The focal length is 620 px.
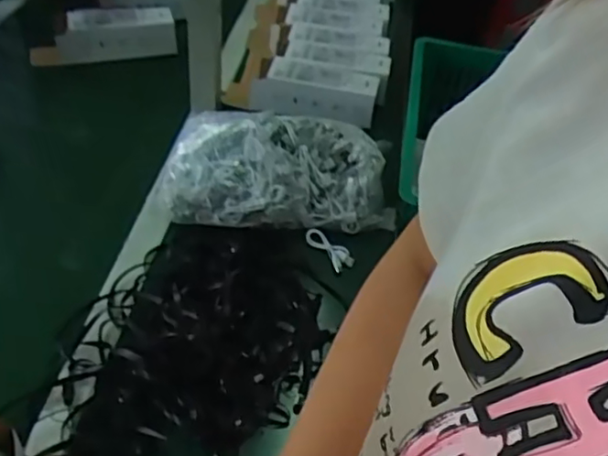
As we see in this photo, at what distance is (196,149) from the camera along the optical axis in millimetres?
817

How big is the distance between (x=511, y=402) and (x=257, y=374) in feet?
1.607

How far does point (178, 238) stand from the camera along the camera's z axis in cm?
78.8

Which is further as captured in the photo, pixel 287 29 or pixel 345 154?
pixel 287 29

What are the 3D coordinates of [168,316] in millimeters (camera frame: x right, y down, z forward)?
(-147, 96, 674)

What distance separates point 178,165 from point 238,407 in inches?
13.63

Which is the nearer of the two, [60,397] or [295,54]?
[60,397]

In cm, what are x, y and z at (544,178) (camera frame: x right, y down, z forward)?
(8.3, -1.7, 21.5)

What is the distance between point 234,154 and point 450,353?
637 mm

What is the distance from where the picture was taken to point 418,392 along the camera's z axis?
0.214 metres

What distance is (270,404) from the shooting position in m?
0.645

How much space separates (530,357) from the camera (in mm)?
188

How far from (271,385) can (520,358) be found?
494 millimetres

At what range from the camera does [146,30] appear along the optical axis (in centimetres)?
112.1

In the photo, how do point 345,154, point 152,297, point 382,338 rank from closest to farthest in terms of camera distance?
1. point 382,338
2. point 152,297
3. point 345,154

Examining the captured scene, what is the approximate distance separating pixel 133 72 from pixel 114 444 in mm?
785

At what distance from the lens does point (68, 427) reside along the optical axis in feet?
1.947

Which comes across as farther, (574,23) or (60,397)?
(60,397)

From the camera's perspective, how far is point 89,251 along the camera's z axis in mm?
801

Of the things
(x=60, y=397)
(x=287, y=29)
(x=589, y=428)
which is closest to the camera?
(x=589, y=428)

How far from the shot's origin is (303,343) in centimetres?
70.4

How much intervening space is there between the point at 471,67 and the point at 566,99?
94.8cm

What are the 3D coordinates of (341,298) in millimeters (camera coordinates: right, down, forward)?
(45, 86, 755)
